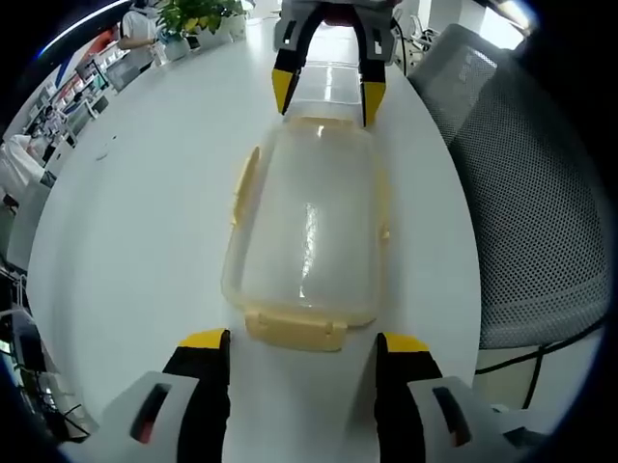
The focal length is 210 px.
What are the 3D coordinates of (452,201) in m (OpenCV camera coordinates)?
(0.139, -0.036, 0.156)

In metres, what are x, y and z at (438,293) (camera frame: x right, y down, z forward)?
(0.101, 0.042, 0.128)

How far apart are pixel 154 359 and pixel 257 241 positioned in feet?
0.469

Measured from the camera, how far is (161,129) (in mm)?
226

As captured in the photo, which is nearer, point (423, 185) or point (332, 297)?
point (332, 297)

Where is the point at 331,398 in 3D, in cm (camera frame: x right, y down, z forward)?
(1.7, 10.9, 10.6)

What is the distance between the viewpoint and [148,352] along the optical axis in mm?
117

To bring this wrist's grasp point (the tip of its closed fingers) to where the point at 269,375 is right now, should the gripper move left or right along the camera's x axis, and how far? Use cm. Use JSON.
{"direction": "left", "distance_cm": 2.2}

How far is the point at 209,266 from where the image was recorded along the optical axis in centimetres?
14.4

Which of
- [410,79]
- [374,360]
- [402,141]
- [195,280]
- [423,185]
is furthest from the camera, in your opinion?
[410,79]

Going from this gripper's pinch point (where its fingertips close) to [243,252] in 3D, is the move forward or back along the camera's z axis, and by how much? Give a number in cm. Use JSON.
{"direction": "forward", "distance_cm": 2.3}

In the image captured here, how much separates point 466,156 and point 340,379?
0.282 m

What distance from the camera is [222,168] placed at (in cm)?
17.9

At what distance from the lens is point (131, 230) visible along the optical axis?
162 millimetres

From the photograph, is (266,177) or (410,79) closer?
(266,177)

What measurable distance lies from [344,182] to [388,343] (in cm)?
12.6

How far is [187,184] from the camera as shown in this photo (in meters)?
0.176

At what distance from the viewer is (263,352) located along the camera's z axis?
12.1 cm

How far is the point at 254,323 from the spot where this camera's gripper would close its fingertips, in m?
0.031

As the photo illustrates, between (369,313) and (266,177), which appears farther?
(266,177)

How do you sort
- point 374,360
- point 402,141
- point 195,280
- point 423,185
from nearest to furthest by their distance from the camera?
point 374,360 < point 195,280 < point 423,185 < point 402,141

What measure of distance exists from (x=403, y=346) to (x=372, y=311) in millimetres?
42

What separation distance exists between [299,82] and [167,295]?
31.4 centimetres

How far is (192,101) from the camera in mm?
247

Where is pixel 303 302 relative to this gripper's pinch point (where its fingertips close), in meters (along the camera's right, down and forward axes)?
(0.001, -0.008, 0.008)

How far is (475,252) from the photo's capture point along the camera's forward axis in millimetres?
137

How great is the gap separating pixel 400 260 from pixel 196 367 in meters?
0.143
